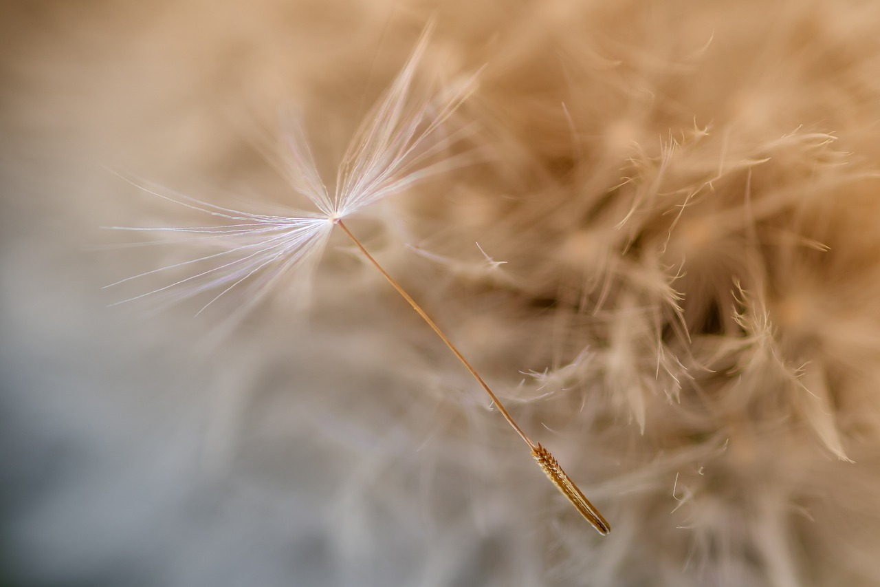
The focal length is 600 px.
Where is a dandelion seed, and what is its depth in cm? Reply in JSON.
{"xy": [357, 187], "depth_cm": 2.1}
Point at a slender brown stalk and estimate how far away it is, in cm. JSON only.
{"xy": [533, 446], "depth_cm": 2.0}
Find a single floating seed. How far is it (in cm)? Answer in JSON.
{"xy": [568, 488], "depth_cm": 1.9}
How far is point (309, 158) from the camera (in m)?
0.022
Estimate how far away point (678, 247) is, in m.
0.021
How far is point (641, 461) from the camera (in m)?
0.023
